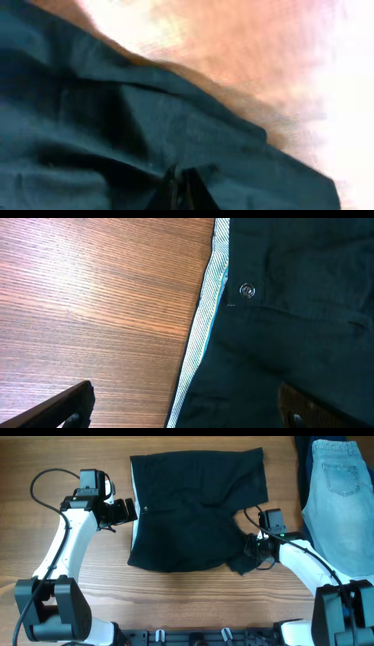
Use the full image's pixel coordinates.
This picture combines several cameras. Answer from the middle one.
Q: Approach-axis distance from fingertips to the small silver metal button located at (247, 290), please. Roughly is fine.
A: 12cm
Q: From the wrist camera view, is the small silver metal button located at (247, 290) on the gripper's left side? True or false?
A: false
